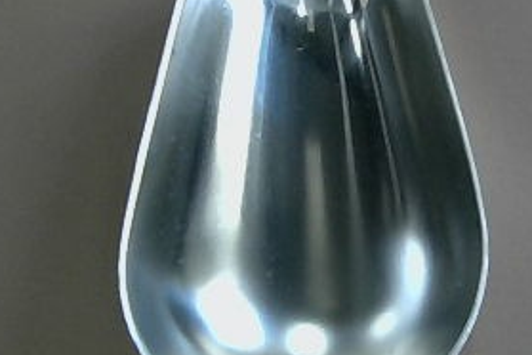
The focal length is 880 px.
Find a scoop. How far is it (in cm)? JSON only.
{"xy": [304, 245], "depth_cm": 25.3}
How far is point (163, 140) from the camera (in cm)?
24.8
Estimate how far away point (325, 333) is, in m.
0.247
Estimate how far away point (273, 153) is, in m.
0.259
